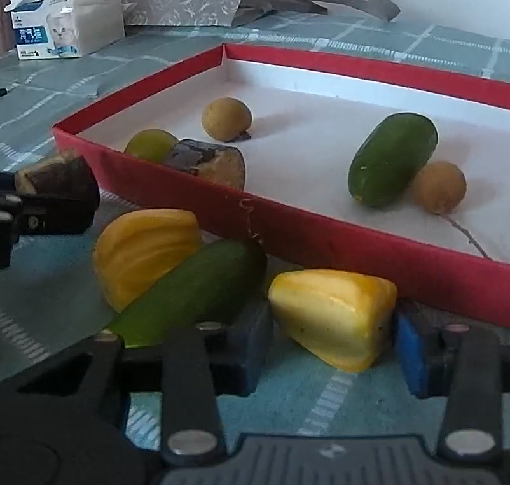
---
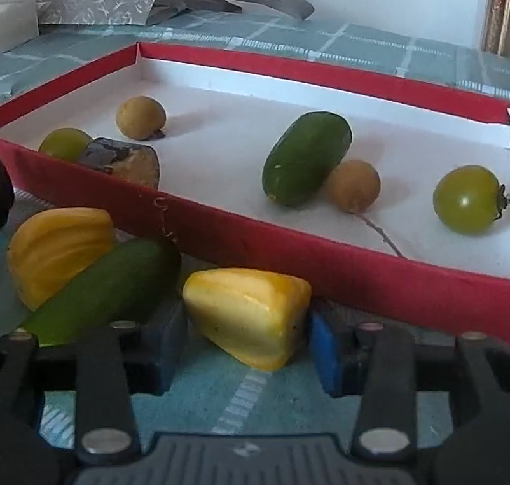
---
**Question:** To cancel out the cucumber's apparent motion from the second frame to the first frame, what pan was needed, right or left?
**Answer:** right

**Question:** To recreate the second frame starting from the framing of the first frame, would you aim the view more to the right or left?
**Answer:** right

